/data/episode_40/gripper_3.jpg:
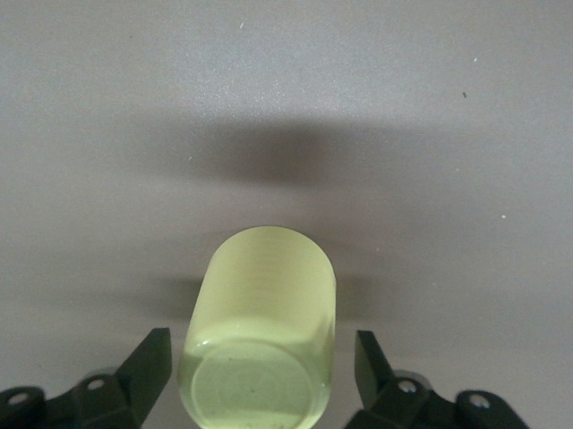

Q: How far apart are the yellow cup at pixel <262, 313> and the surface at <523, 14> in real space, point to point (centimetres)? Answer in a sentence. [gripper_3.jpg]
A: Measured point to point, the yellow cup at pixel <262, 313> and the surface at <523, 14> are 18.0cm apart.
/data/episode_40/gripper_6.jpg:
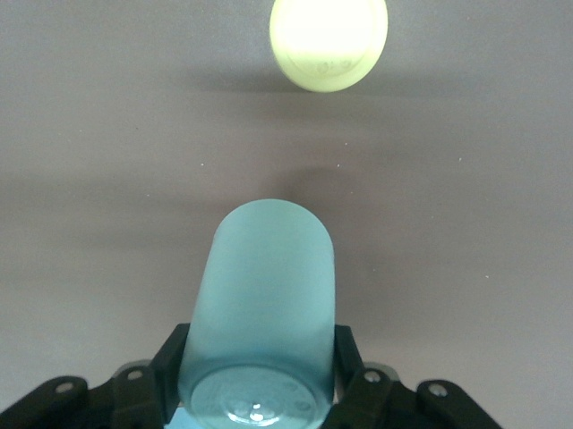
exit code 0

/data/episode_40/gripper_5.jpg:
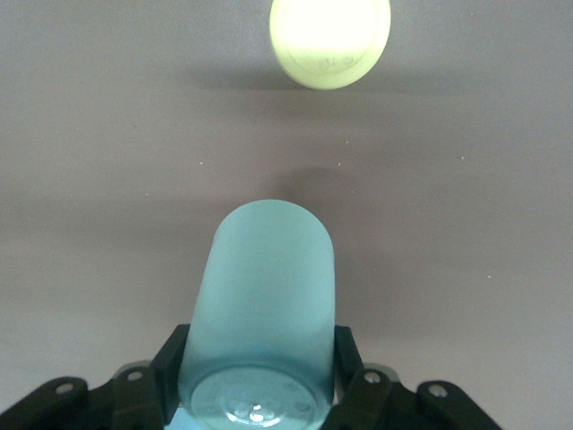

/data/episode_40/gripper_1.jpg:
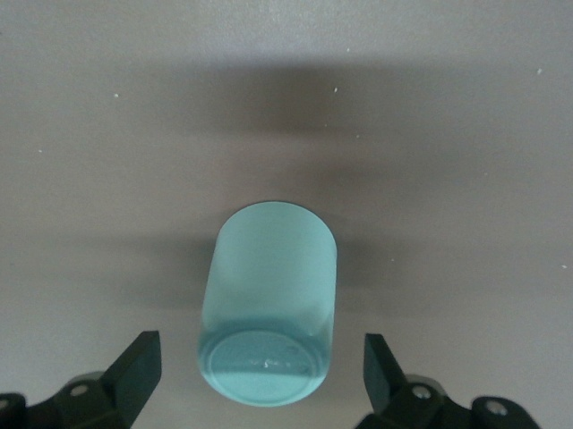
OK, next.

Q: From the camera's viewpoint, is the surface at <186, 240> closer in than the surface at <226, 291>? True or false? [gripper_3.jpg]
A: false
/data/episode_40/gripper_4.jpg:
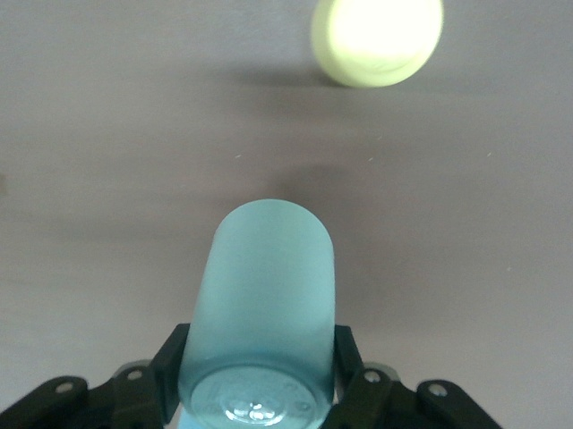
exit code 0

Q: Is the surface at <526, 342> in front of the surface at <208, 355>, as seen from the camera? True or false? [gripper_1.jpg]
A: false
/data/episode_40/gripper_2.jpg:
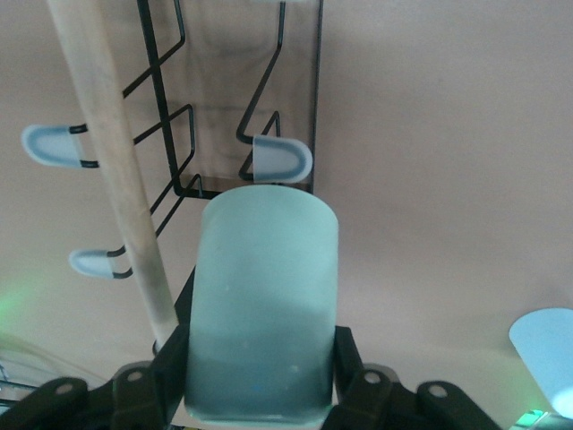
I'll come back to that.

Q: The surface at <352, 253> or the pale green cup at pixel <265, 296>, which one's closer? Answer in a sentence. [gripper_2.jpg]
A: Out of the pale green cup at pixel <265, 296> and the surface at <352, 253>, closest to the camera is the pale green cup at pixel <265, 296>.
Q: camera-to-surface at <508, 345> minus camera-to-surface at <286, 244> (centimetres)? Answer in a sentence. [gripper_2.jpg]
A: How much farther the surface at <508, 345> is than the surface at <286, 244> from the camera: 26.8cm.
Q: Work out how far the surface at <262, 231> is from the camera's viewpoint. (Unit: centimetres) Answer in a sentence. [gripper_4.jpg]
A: The surface at <262, 231> sits 15.5cm from the camera.
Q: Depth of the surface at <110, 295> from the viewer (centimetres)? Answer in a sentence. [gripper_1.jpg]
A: Measured from the camera, the surface at <110, 295> is 23.3cm away.
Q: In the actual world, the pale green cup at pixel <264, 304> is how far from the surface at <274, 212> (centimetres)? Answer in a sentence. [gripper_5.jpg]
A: A straight line from the pale green cup at pixel <264, 304> to the surface at <274, 212> would be 5.7cm long.
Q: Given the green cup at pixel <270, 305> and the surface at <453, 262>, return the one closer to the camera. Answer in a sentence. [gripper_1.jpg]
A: Between the surface at <453, 262> and the green cup at pixel <270, 305>, the nearer to the camera turns out to be the green cup at pixel <270, 305>.
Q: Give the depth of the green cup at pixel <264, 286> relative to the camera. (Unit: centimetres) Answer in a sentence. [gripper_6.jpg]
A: From where the picture was taken, the green cup at pixel <264, 286> is about 13.0cm away.
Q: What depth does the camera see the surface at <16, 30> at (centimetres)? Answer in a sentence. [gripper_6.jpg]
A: The distance between the lens and the surface at <16, 30> is 24.7cm.
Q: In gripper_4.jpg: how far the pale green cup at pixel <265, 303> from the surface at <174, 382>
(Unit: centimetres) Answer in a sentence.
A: Taking depth into account, the pale green cup at pixel <265, 303> and the surface at <174, 382> are 4.8cm apart.
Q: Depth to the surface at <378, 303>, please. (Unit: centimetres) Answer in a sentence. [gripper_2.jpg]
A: The range from the camera to the surface at <378, 303> is 39.2cm.
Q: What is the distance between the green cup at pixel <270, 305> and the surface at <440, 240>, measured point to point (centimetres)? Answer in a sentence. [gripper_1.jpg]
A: A straight line from the green cup at pixel <270, 305> to the surface at <440, 240> would be 11.9cm long.
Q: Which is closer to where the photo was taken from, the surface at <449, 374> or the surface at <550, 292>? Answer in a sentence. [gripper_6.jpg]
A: Between the surface at <449, 374> and the surface at <550, 292>, the one closer to the camera is the surface at <550, 292>.
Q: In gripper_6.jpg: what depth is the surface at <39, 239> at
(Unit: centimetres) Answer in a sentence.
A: The surface at <39, 239> is at a depth of 32.8cm.
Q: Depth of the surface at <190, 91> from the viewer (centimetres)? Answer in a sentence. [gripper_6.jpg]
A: The surface at <190, 91> is at a depth of 25.8cm.
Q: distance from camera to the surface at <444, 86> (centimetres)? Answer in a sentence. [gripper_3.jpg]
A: The camera sees the surface at <444, 86> at a depth of 17.0cm.
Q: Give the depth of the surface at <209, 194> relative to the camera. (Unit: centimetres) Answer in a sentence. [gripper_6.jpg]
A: The surface at <209, 194> lies at roughly 29.4cm from the camera.
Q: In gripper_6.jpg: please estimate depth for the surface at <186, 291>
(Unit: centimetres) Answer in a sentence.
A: The surface at <186, 291> lies at roughly 34.3cm from the camera.
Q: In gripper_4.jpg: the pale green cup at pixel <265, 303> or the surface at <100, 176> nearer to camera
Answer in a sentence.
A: For the pale green cup at pixel <265, 303> versus the surface at <100, 176>, closer to the camera is the pale green cup at pixel <265, 303>.
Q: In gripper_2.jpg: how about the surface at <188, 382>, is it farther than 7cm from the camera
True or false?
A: true
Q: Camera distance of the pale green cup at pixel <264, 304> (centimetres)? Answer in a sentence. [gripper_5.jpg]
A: The distance between the camera and the pale green cup at pixel <264, 304> comes out to 12.5cm.
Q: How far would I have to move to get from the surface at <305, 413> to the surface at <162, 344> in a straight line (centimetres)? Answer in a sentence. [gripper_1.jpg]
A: The actual distance between the surface at <305, 413> and the surface at <162, 344> is close to 12.9cm.
